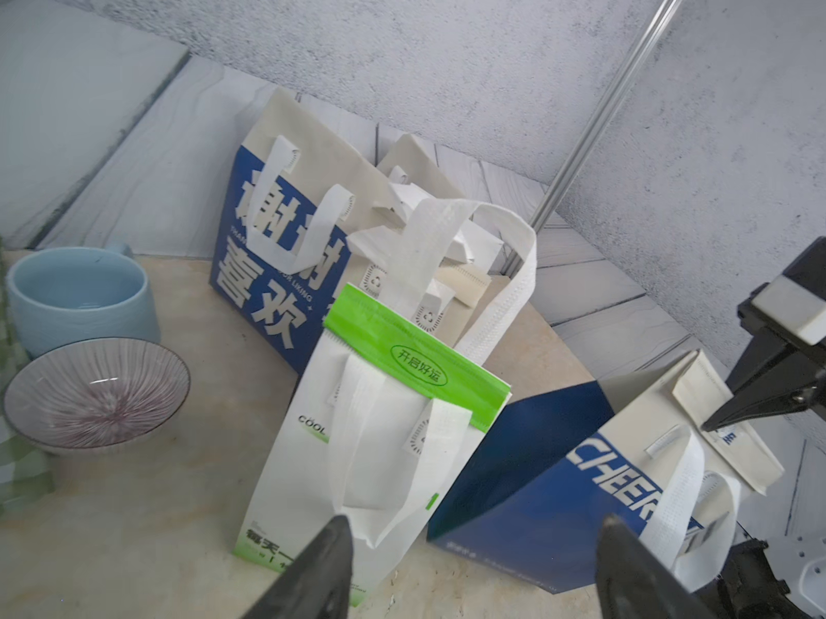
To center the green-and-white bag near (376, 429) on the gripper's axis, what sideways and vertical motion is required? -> left: 5.3 centimetres / down: 5.9 centimetres
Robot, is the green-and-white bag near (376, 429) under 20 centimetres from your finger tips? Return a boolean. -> true
